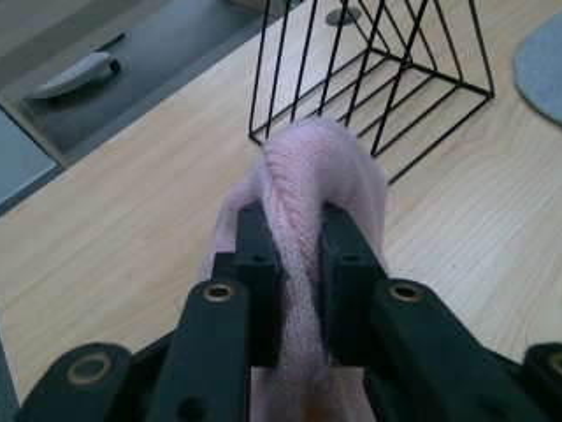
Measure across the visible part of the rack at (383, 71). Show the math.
Physical size ≈ 25.8 cm
Opposite edges: (253, 91), (494, 91)
Size in pixels = 494 − 253 = 241 px
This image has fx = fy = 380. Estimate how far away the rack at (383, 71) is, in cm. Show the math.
Distance from the camera = focal length × physical size / size in pixels = 380 × 25.8 / 241 = 40.7 cm
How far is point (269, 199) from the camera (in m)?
0.099
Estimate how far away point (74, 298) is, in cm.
36.3
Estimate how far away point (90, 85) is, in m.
1.808
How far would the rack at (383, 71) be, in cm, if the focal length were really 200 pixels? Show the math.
Distance from the camera = focal length × physical size / size in pixels = 200 × 25.8 / 241 = 21.4 cm
